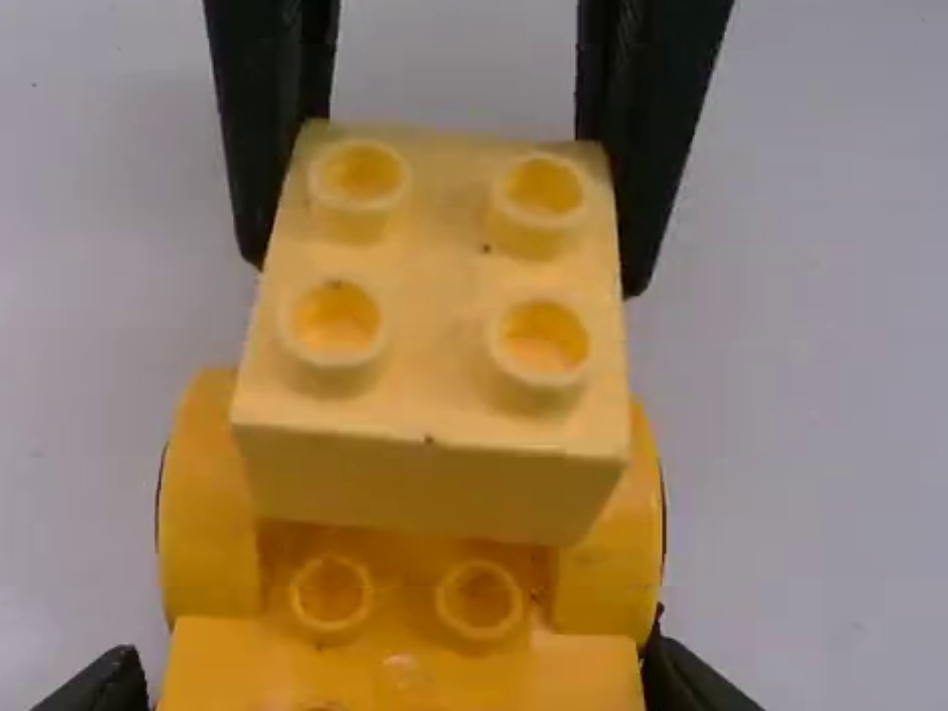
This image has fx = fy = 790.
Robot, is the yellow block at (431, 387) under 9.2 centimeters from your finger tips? yes
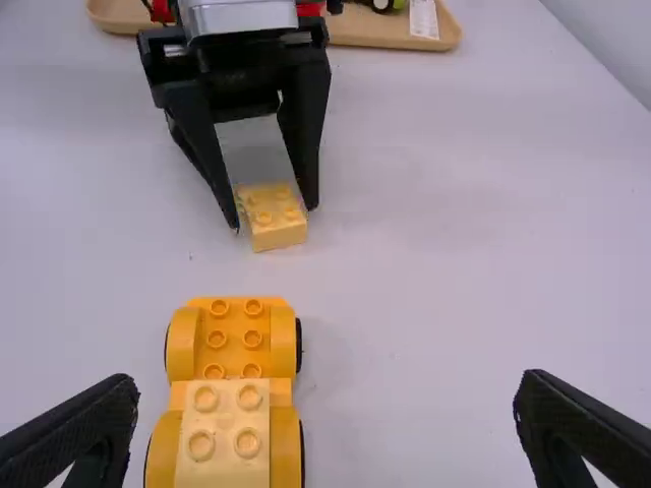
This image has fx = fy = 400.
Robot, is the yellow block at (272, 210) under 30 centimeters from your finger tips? yes
